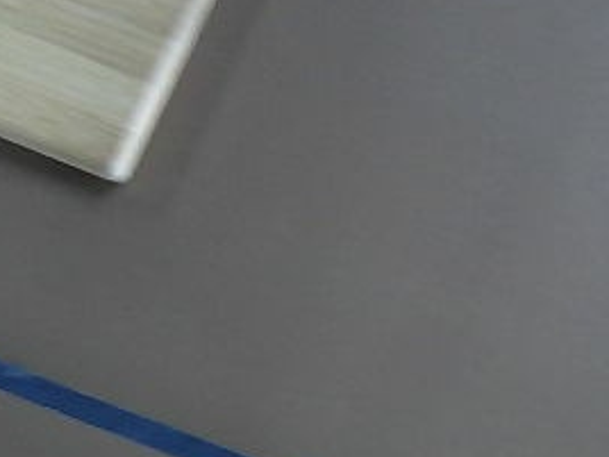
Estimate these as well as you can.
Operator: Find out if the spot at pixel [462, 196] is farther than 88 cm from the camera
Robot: no
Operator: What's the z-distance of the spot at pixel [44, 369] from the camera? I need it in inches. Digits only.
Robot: 15.5
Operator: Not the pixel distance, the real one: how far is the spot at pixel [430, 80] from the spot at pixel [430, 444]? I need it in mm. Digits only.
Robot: 141
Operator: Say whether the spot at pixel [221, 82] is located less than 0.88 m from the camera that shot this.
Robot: yes
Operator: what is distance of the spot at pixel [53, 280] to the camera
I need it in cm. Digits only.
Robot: 40.1
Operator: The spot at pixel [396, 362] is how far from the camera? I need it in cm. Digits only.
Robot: 39.1
